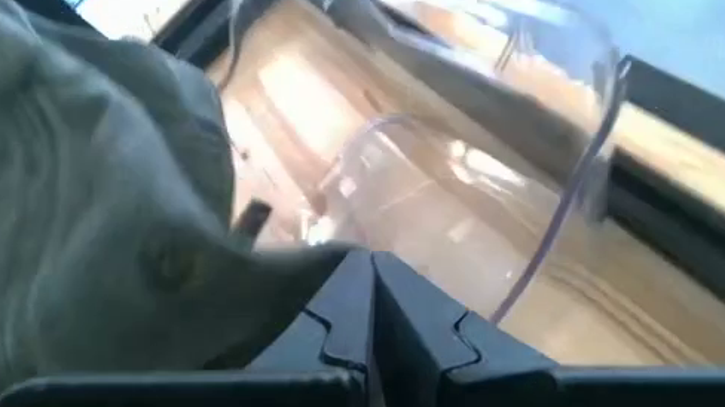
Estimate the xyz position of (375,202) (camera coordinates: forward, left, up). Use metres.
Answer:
(0.258, -0.006, 0.001)

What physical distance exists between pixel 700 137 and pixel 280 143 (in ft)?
0.725

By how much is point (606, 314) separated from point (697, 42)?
1.186 meters

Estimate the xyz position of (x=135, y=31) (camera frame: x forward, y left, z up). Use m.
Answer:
(0.482, 0.237, 0.180)

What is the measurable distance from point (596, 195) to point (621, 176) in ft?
0.039

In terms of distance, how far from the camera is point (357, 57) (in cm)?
31.3

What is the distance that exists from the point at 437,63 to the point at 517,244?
11.0 cm

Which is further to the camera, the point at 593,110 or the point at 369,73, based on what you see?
the point at 369,73

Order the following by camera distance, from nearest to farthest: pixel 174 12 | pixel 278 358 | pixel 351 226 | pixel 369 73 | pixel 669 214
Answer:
pixel 278 358 < pixel 669 214 < pixel 351 226 < pixel 369 73 < pixel 174 12

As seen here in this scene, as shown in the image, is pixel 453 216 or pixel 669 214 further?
pixel 453 216

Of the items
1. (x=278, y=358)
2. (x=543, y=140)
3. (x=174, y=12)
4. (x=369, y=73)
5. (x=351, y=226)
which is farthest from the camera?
(x=174, y=12)

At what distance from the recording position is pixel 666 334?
17.7 centimetres

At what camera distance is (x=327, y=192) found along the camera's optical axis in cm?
27.6

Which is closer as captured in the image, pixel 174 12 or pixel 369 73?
pixel 369 73

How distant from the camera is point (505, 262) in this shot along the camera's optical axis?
21.3 cm

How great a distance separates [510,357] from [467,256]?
6.35 inches

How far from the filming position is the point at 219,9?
16.23 inches

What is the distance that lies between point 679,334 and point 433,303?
5.54 inches

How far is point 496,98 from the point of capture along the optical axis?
9.38 inches

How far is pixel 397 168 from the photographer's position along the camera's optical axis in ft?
0.854

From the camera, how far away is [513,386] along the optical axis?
45 mm

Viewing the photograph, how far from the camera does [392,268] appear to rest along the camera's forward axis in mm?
95

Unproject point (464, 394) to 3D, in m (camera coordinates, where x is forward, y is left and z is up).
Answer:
(0.056, -0.011, -0.021)
